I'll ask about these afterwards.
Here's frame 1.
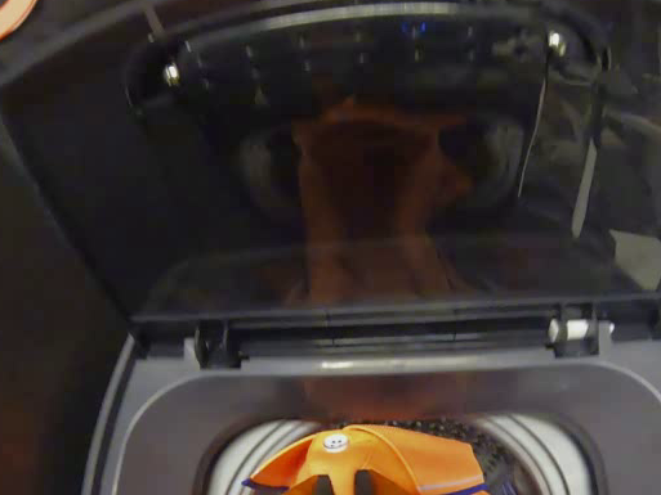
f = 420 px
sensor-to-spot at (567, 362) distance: 203 millimetres
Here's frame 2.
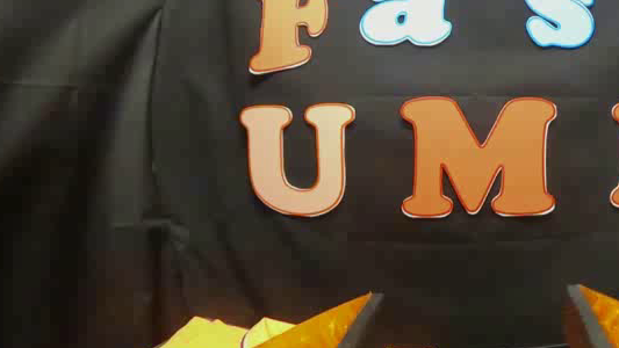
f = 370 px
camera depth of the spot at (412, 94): 884 millimetres
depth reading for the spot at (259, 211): 1050 millimetres
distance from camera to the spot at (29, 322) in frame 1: 232 millimetres
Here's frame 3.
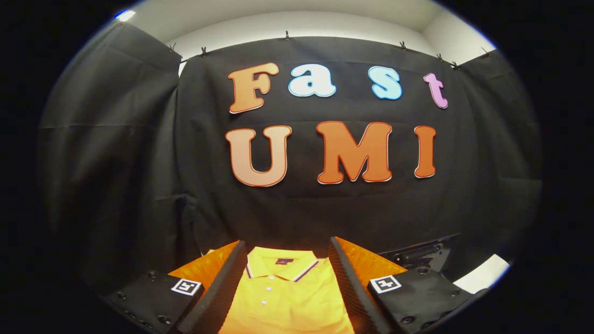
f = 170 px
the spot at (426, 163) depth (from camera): 785 millimetres
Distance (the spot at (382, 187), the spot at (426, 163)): 351 millimetres
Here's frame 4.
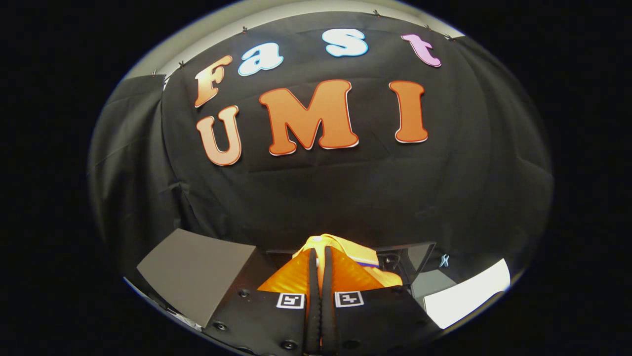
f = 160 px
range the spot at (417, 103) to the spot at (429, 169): 373 millimetres
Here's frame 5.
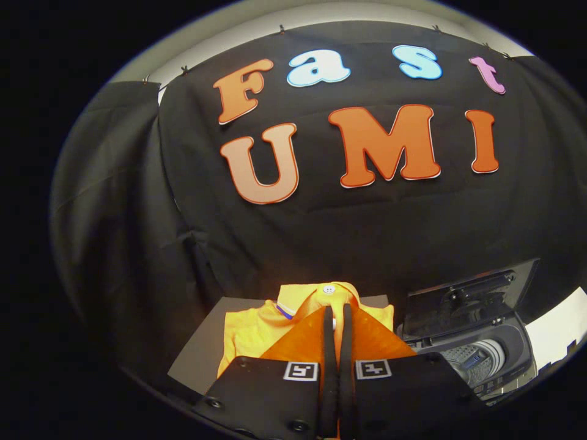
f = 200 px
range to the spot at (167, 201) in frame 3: 638 millimetres
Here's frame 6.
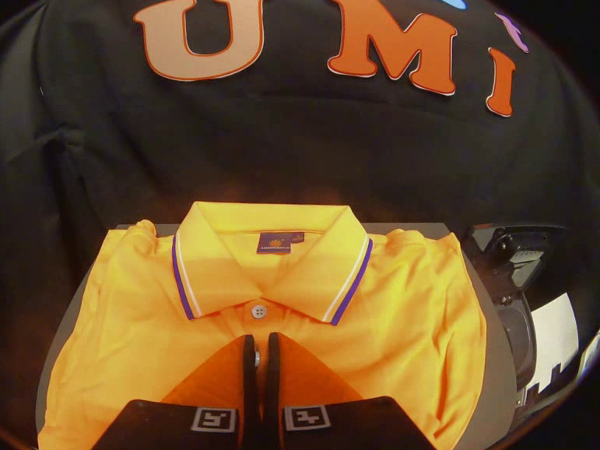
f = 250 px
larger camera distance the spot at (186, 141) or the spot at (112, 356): The spot at (186, 141)
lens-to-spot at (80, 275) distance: 533 millimetres
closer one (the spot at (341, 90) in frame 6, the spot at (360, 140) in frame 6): The spot at (341, 90) in frame 6
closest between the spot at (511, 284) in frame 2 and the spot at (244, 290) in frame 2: The spot at (511, 284) in frame 2
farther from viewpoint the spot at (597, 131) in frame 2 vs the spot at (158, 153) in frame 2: The spot at (158, 153) in frame 2
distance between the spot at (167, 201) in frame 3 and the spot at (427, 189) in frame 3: 1383 millimetres
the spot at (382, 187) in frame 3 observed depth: 788 millimetres
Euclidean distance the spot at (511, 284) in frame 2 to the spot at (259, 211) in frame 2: 703 millimetres
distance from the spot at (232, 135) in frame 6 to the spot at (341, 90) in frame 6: 304 millimetres
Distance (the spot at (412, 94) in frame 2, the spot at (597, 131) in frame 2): 495 millimetres
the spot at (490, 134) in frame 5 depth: 425 millimetres
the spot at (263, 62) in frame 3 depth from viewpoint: 822 millimetres
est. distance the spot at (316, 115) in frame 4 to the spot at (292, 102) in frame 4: 126 millimetres
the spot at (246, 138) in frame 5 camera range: 698 millimetres
